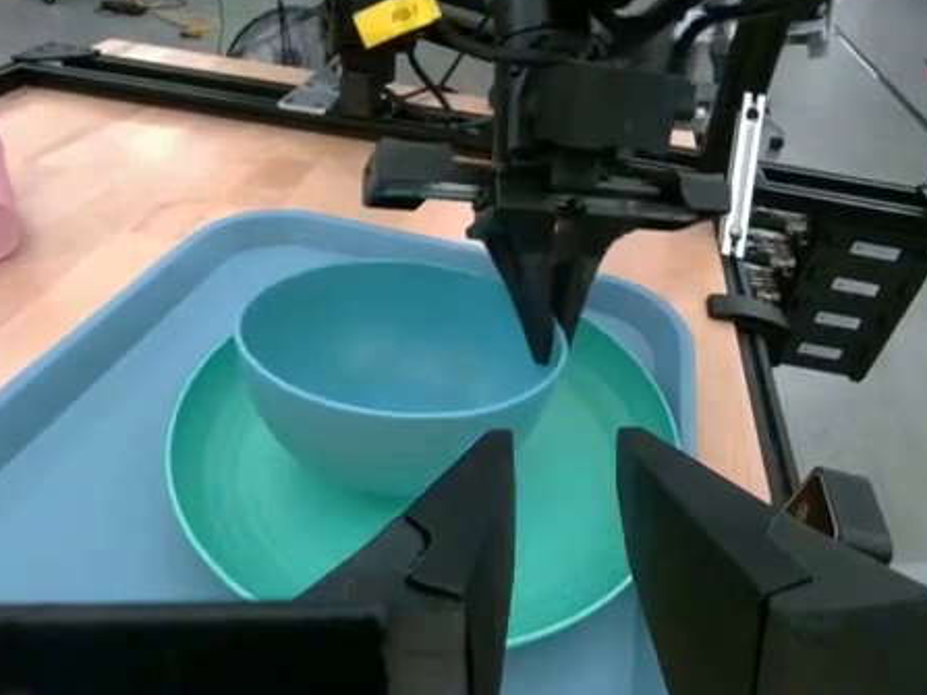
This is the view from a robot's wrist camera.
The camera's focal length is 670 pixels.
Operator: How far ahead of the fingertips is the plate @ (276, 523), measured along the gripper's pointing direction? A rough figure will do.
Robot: 7in
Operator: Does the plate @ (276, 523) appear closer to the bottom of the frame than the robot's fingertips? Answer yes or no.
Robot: yes
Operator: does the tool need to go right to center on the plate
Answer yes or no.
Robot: no
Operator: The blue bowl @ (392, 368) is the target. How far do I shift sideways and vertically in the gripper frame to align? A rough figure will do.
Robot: 3in to the left and 4in down
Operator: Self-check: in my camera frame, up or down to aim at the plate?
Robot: down
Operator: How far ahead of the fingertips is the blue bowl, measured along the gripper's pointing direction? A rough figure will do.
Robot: 10in
